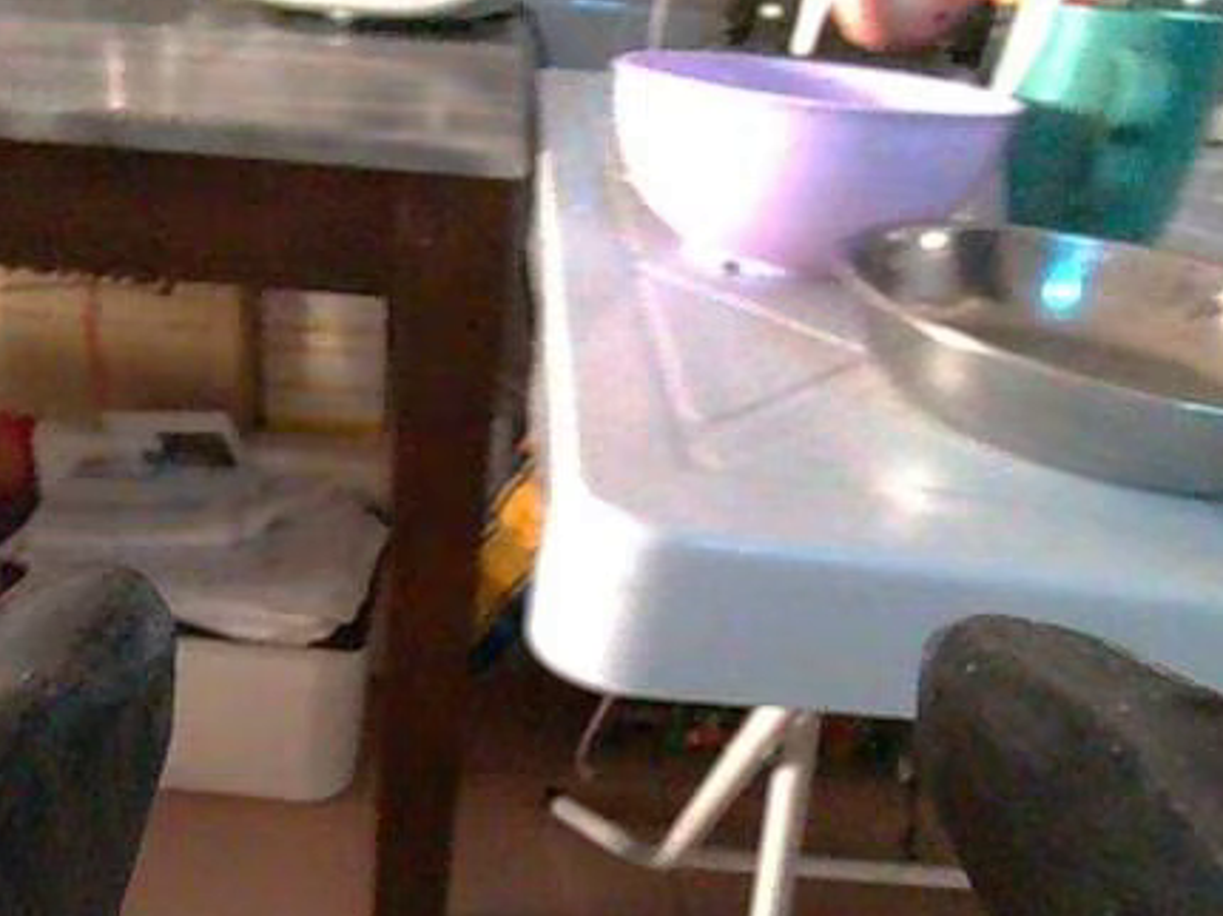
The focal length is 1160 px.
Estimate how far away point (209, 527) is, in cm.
109.1
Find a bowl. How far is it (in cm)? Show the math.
Pixel: (766, 157)
Edges: (619, 144), (978, 188)
Apparent span = √((978 - 619)² + (188 - 144)²) = 362 px
Actual span ≈ 12.4 cm
Distance from the camera = focal length × actual span / apparent span = 1160 × 12.4 / 362 = 39.7 cm
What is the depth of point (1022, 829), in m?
0.084
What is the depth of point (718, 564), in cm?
23.4
